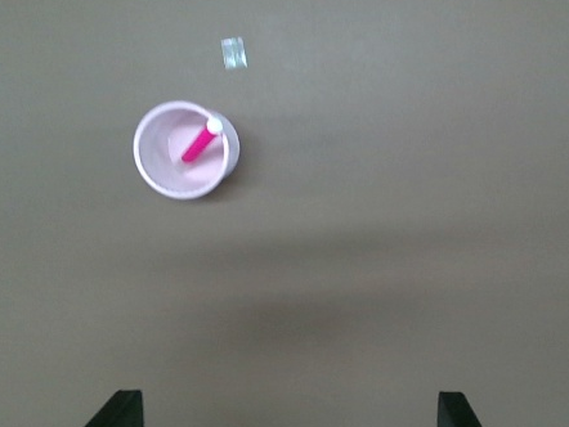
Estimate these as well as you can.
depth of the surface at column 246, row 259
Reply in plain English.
The picture puts the surface at column 246, row 259 at a depth of 59.8 cm.
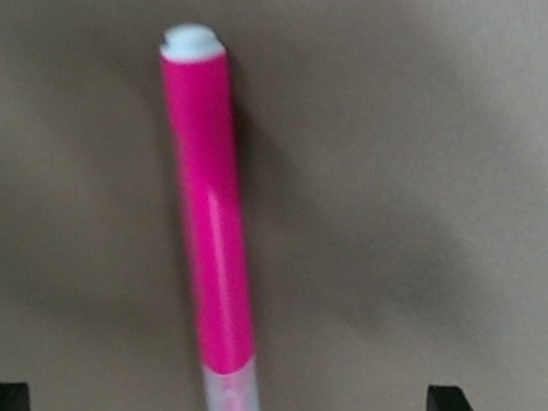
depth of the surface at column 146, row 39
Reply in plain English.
The picture puts the surface at column 146, row 39 at a depth of 17.0 cm.
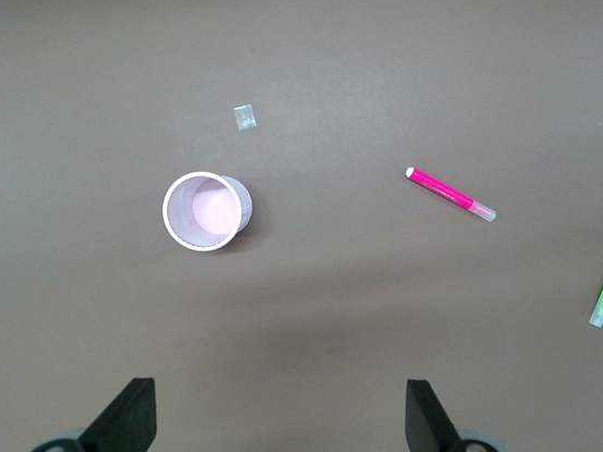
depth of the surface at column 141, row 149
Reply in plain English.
The picture puts the surface at column 141, row 149 at a depth of 57.6 cm.
